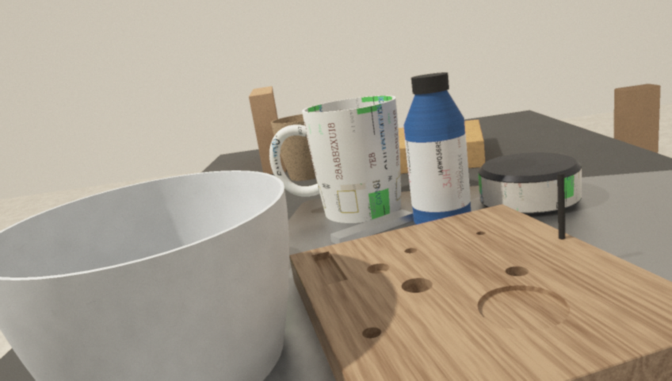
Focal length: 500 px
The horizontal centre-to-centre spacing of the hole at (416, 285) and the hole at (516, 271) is 5.7 cm.
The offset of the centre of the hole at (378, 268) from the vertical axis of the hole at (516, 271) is 8.2 cm.
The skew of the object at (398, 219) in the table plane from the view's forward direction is 63 degrees.
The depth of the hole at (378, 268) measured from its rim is 0.5 cm.
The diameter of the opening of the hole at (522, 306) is 4.3 cm.
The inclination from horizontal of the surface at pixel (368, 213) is 85 degrees.
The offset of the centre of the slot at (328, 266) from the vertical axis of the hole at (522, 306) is 12.5 cm.
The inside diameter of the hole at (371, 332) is 1.0 cm.
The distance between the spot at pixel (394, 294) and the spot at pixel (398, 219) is 16.1 cm.
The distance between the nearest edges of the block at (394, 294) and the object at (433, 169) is 2.7 cm.
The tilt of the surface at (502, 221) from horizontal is 0 degrees.
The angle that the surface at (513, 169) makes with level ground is 0 degrees.
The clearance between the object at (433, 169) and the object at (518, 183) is 1.4 cm.
